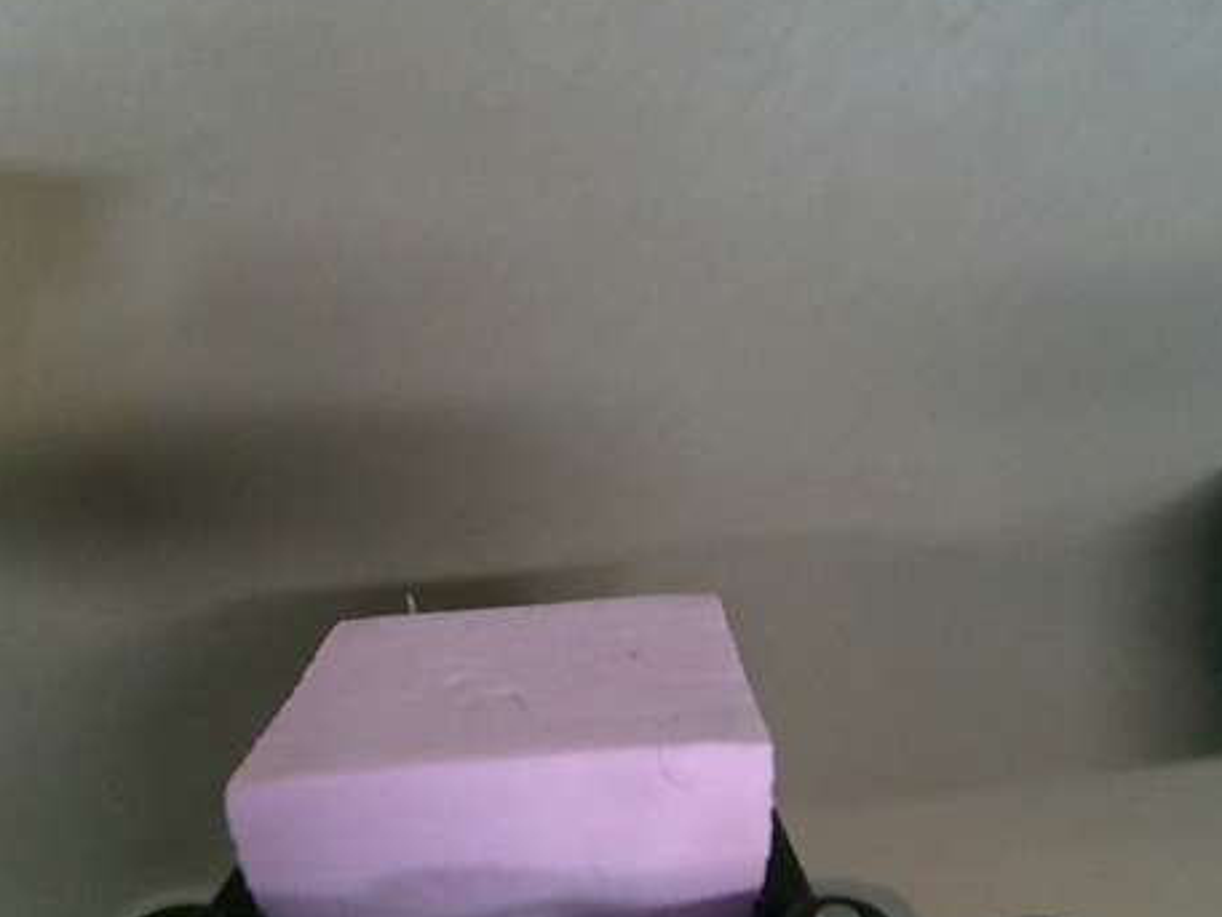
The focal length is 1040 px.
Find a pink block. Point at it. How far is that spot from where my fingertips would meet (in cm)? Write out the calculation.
Where the fingertips would meet: pixel (532, 813), depth ≈ 16.4 cm
Pink block: pixel (501, 814), depth ≈ 11.8 cm
Forward = object depth - fingertip depth = 11.8 - 16.4 = -4.6 cm
Right of the fingertips ≈ 0.0 cm
Down from the fingertips ≈ -1.7 cm
Total distance = sqrt(forward^2 + right^2 + down^2) = sqrt((-4.6)^2 + 0.0^2 + (-1.7)^2) = 4.9 cm
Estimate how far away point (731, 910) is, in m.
0.12
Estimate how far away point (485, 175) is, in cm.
22.4
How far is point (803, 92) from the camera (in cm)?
22.0
